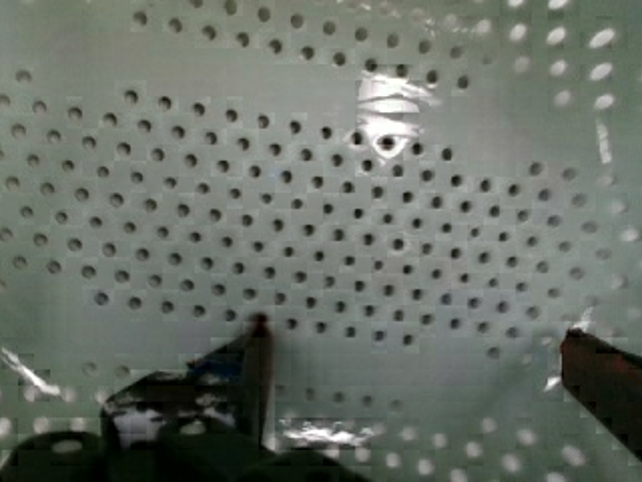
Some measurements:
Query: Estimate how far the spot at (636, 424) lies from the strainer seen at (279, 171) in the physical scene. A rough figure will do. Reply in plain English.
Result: Approximately 10cm.
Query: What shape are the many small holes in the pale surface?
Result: Round
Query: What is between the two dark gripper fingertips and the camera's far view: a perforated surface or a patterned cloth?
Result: A pale perforated surface lies beyond the gripper fingertips.
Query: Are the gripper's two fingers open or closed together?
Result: The gripper's fingers are open, with a wide gap between them.
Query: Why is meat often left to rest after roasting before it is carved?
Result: Resting helps the meat hold on to its juices when it is cut.
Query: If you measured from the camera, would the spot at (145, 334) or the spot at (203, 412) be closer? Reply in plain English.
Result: That's the spot at (203, 412).
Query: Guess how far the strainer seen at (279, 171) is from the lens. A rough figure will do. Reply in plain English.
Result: About 17cm from the camera.
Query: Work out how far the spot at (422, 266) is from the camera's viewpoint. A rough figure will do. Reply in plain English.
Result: Close to 17cm.
